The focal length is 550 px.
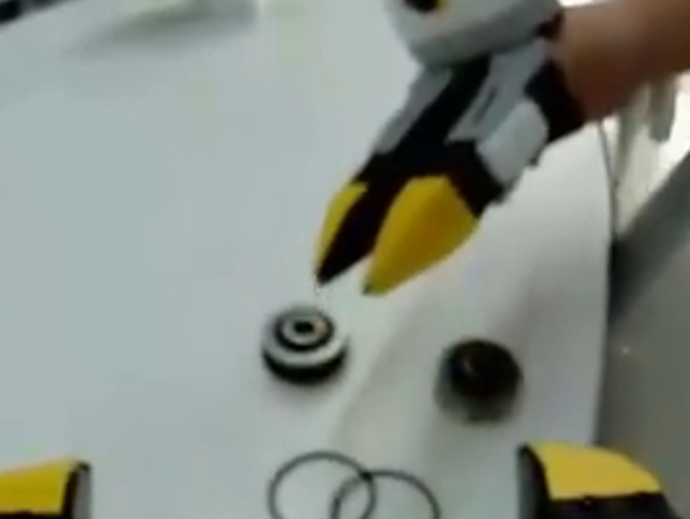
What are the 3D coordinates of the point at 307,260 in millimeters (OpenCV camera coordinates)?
(-23, 1, 342)

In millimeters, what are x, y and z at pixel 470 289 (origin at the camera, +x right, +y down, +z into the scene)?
(75, 18, 322)

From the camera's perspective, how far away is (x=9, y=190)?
1.352ft

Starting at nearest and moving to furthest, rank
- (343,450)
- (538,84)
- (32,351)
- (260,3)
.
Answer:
1. (538,84)
2. (343,450)
3. (32,351)
4. (260,3)

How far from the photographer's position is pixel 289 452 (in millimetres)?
235

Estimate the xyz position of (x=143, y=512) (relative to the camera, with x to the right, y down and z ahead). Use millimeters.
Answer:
(-82, 109, 206)

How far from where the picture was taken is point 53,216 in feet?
1.248

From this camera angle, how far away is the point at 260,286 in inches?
12.71

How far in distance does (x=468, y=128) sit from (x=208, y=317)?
0.573 ft

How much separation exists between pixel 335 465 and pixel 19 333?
199 mm

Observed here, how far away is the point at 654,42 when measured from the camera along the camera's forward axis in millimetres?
250

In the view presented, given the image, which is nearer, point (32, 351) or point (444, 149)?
point (444, 149)

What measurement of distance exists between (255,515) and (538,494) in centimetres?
14.9

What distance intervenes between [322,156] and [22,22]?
3.232 feet

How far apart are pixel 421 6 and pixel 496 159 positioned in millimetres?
87

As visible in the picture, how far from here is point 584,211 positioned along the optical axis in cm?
38.6

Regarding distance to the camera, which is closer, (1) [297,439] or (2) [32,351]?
(1) [297,439]

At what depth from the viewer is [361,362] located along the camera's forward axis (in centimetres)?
27.8

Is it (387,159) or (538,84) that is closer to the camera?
(538,84)

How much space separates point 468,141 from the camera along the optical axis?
20.9 cm

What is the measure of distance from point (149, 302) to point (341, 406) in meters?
0.132

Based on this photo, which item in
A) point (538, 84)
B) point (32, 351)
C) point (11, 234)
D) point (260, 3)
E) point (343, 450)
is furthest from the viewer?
point (260, 3)

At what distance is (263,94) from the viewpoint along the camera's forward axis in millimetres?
565
